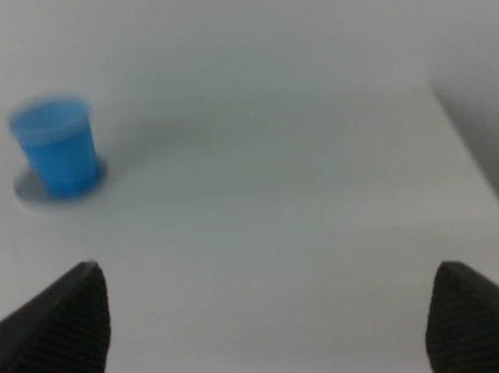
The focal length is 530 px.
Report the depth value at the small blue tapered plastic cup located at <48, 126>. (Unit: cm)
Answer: 49 cm
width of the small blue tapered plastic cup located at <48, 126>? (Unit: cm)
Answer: 6 cm
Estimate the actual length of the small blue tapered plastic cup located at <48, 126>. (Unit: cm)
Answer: 10 cm
